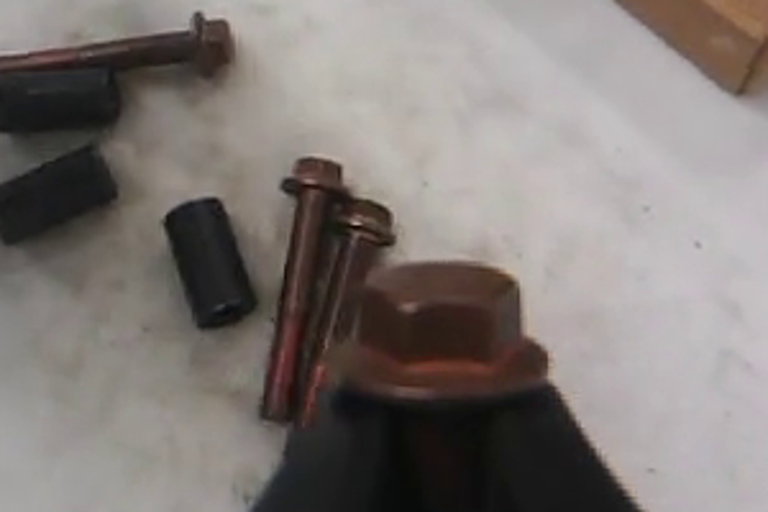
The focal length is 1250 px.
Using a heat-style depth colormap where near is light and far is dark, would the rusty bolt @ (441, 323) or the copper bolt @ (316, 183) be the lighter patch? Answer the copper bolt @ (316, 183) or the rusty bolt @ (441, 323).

The rusty bolt.

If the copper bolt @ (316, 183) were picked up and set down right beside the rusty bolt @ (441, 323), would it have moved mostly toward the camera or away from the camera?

Toward the camera.

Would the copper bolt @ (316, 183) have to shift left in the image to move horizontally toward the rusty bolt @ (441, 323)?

No.

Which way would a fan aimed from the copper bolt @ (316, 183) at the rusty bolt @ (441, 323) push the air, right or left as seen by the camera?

Right.

